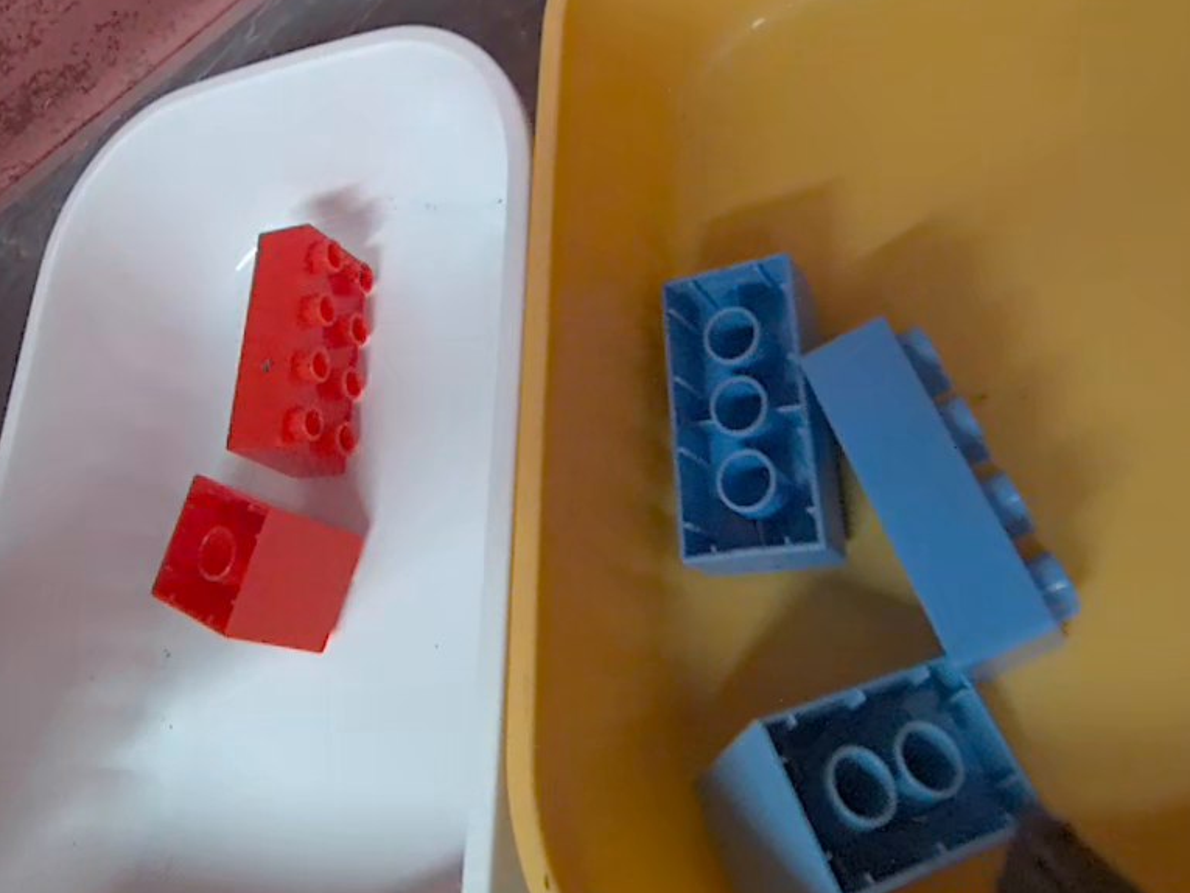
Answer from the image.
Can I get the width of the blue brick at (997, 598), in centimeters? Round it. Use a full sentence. Width-wise, the blue brick at (997, 598) comes in at 2 cm.
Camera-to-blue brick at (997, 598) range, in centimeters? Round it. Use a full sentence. By my estimate, the blue brick at (997, 598) is 19 cm from the camera.
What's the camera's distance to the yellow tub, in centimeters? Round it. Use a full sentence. The yellow tub has a depth from the camera of 25 cm.
